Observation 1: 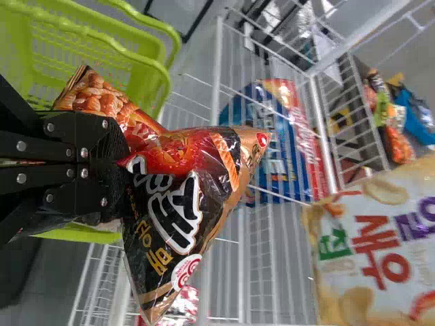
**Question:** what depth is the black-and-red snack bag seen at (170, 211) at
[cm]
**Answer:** 14.8

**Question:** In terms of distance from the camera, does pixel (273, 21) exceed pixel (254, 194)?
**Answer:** yes

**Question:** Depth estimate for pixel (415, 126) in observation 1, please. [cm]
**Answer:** 142.9

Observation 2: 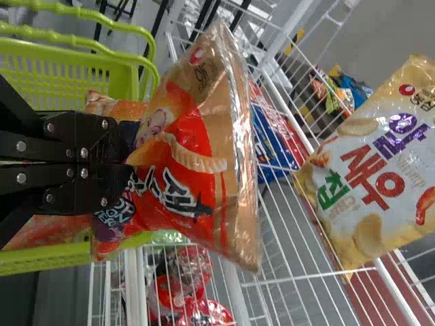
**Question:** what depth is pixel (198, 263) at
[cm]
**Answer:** 59.9

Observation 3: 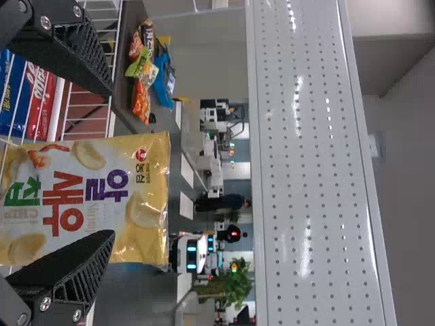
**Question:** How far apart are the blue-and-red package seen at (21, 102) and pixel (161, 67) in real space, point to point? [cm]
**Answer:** 131.9

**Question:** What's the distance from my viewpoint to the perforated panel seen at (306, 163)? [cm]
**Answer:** 41.9

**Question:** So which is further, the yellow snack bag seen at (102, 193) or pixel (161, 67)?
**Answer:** pixel (161, 67)

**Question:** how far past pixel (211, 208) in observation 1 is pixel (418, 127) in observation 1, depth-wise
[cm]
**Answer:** 127.9

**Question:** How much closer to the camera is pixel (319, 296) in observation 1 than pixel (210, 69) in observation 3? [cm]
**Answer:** 182.0

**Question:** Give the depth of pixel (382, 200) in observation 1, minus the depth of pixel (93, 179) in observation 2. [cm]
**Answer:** 17.4

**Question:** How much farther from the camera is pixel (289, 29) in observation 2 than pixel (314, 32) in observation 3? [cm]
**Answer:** 11.8

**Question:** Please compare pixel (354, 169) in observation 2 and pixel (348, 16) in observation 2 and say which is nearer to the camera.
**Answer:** pixel (354, 169) in observation 2

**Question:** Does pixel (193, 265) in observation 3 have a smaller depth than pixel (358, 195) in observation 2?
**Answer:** no

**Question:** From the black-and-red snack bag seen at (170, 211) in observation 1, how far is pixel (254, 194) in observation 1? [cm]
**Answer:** 34.9

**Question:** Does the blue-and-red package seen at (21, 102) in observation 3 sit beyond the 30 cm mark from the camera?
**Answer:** yes

